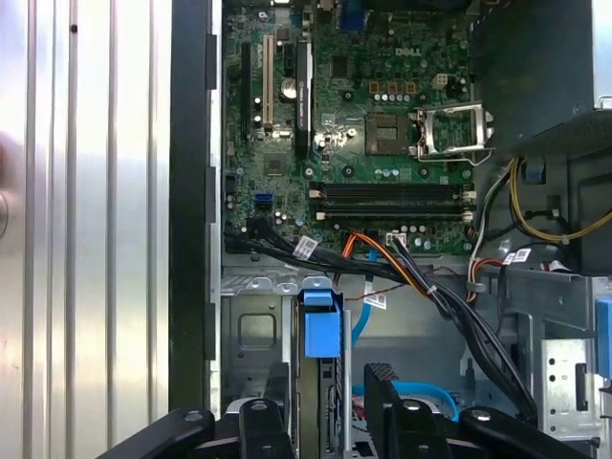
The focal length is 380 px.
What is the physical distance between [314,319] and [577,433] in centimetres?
17.3

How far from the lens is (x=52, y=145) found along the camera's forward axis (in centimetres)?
37.6

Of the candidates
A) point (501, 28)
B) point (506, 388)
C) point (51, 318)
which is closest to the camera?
point (506, 388)

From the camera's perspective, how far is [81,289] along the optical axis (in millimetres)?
371

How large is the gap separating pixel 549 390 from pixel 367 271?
144 mm

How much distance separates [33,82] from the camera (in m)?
0.38

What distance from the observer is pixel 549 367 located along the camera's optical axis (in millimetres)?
226

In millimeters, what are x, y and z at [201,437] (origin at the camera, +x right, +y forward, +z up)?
(-27, 98, -53)

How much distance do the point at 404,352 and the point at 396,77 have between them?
0.28 m

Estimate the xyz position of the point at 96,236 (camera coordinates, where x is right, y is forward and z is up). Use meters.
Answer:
(-0.207, 0.373, -0.001)

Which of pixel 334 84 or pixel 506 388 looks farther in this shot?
pixel 334 84

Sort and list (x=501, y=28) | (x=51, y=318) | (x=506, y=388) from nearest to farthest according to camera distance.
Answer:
(x=506, y=388) → (x=501, y=28) → (x=51, y=318)

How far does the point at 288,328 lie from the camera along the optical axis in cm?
22.6

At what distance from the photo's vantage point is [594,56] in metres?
0.24

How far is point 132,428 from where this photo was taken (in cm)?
36.9

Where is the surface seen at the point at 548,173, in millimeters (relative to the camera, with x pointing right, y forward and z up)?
(254, 390, 64)

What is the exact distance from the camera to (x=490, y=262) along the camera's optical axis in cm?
34.8

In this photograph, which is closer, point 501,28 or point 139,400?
point 501,28

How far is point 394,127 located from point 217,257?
0.793 feet

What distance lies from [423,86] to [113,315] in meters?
0.38

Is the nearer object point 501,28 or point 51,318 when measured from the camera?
point 501,28

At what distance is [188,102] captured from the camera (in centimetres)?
20.7

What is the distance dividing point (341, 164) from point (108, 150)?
234mm
